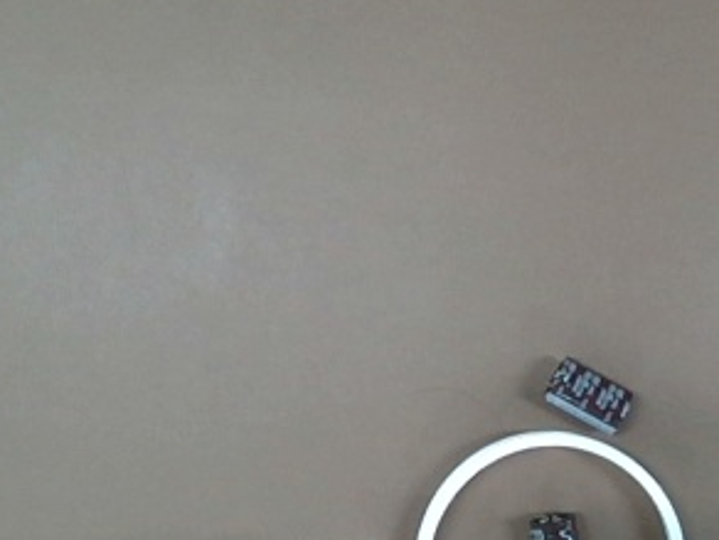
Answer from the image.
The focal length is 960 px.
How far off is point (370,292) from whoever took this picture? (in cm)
Along the camera's viewing axis, point (370,292) is 60.2 cm out.
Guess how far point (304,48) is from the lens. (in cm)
Relative to the camera, point (304,48) sits at a depth of 61.6 cm.
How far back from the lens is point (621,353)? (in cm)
From the lens, point (621,353) is about 58.5 cm away.
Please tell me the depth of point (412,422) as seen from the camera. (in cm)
The depth of point (412,422) is 59.5 cm.
